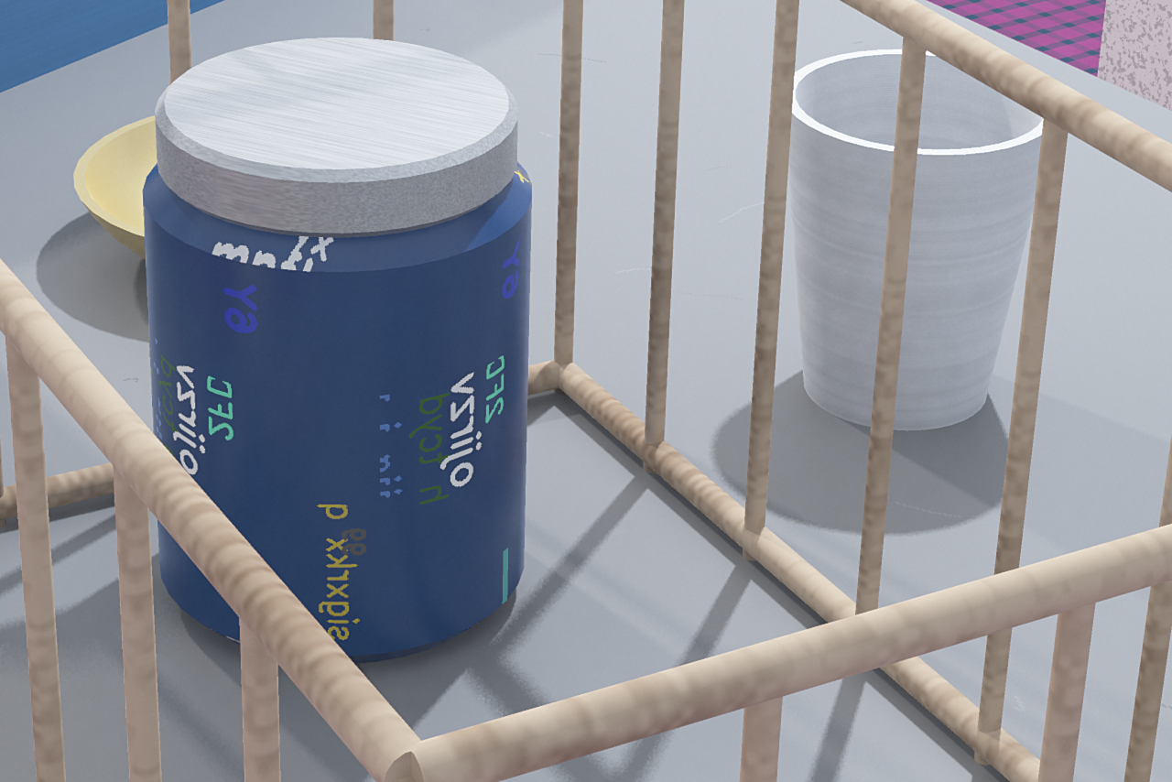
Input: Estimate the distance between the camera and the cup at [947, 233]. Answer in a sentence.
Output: The camera is separated from the cup at [947, 233] by 28.0 in.
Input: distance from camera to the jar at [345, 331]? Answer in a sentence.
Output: Relative to the camera, the jar at [345, 331] sits at a depth of 23.6 in.
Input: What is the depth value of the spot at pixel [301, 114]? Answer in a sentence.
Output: The depth at the spot at pixel [301, 114] is 24.1 in.
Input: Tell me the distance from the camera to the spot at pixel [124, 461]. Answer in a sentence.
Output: The distance from the camera to the spot at pixel [124, 461] is 16.5 in.
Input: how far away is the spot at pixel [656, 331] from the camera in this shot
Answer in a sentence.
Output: From where the picture was taken, the spot at pixel [656, 331] is about 27.7 in away.
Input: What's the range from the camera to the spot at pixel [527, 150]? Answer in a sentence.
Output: The z-distance from the camera to the spot at pixel [527, 150] is 35.2 in.
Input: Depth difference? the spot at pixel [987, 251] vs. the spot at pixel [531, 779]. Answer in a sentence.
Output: The extra depth of the spot at pixel [987, 251] over the spot at pixel [531, 779] is 4.4 in.
